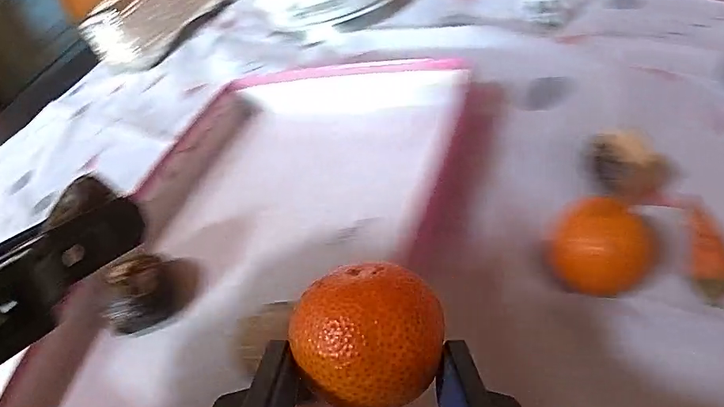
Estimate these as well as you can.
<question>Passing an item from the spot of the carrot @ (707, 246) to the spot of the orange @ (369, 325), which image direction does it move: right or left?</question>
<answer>left</answer>
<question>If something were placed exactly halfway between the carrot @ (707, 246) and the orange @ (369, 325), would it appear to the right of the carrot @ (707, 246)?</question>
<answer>no</answer>
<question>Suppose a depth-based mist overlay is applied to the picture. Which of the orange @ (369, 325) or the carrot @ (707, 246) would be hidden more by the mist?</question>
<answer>the carrot</answer>
